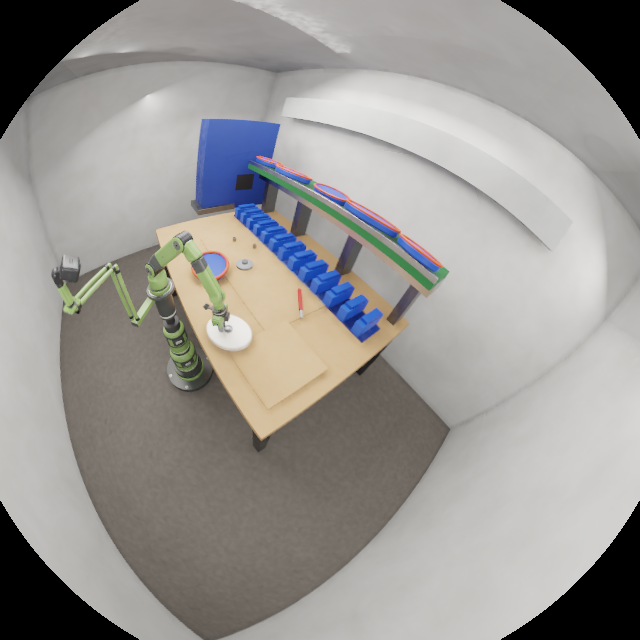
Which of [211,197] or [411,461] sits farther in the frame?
[211,197]

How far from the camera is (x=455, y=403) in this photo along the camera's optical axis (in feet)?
5.897

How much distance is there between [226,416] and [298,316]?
0.999 meters

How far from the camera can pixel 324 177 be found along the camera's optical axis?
194.2cm

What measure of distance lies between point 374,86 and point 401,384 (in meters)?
2.914

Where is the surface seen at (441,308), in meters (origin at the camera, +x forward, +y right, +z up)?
(1.635, 1.001, 0.095)

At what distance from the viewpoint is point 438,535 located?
2.325 ft

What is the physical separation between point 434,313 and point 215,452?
205.2 centimetres

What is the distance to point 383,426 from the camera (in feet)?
5.896

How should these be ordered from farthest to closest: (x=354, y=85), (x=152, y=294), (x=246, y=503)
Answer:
(x=354, y=85)
(x=246, y=503)
(x=152, y=294)

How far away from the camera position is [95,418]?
101.3 centimetres

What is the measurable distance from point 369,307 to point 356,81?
2123 millimetres

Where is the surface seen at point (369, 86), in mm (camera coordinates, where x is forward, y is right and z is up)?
(1116, 432, 2036)

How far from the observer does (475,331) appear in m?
1.462

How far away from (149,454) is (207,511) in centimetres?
59.5

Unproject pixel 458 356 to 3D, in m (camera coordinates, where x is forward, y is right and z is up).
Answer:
(1.646, 1.203, -0.317)

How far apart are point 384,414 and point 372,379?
0.377m

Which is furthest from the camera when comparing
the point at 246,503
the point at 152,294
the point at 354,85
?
the point at 354,85

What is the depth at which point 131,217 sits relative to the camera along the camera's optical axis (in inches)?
75.29

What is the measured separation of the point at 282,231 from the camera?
1.689 m

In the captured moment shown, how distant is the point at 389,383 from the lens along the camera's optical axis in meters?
2.126

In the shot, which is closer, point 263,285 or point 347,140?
point 263,285

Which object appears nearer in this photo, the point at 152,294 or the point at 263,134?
the point at 152,294
